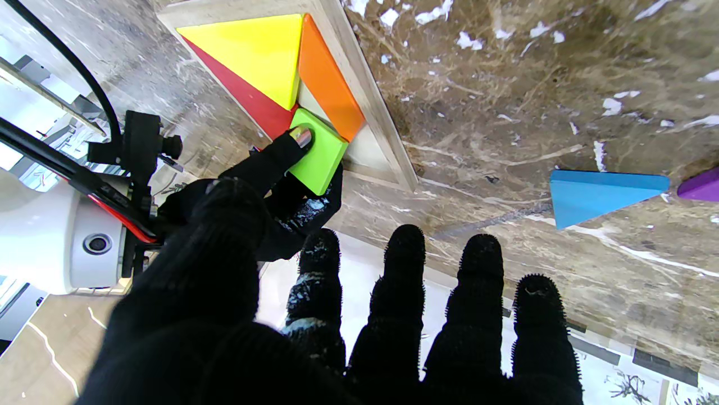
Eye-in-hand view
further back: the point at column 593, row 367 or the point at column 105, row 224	the point at column 593, row 367
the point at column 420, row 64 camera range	15 cm
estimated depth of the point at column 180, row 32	21 cm
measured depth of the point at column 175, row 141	21 cm
